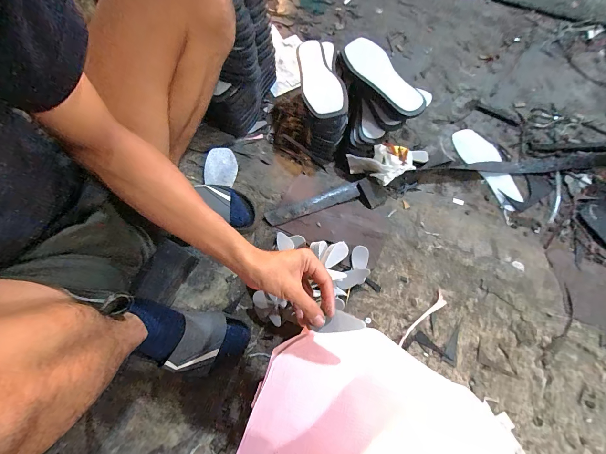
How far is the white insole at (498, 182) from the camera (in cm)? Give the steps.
Edge pixels: (459, 130), (522, 202)
Real size ≈ 24.2 cm
Apparent size = √((522 - 459)² + (202 - 130)²) = 96 px
Focal length ≈ 280 px
Distance = focal length × real size / apparent size = 280 × 24.2 / 96 = 70.6 cm
